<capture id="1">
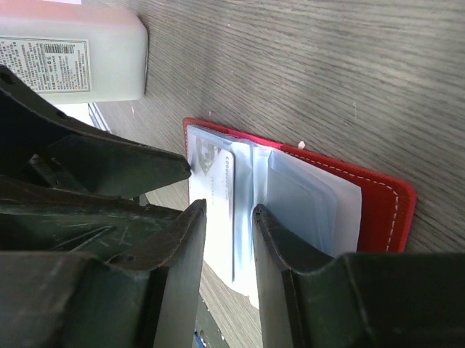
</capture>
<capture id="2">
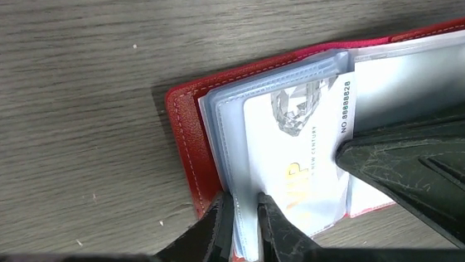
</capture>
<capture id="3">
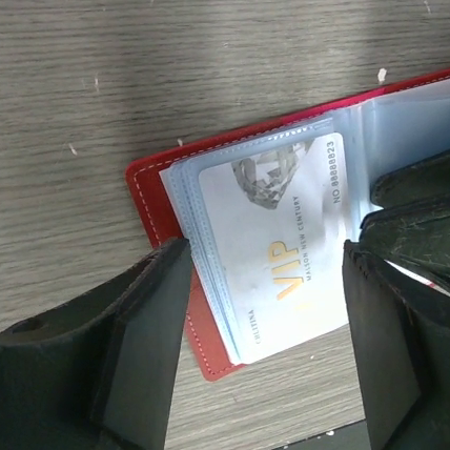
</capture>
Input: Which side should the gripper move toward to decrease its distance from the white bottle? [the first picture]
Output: left
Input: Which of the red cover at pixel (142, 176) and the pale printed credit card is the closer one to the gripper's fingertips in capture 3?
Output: pale printed credit card
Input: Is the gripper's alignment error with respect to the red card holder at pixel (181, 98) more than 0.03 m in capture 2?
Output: Yes.
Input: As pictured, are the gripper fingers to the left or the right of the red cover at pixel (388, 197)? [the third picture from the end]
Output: left
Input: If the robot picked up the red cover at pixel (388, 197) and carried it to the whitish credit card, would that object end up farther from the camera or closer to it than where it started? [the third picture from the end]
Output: farther
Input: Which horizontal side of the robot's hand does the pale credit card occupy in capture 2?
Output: right
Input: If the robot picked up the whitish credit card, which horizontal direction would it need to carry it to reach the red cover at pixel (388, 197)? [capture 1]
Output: right
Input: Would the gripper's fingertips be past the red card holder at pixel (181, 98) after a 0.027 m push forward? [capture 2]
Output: Yes.
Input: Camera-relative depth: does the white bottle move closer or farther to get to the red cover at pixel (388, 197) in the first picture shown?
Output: closer
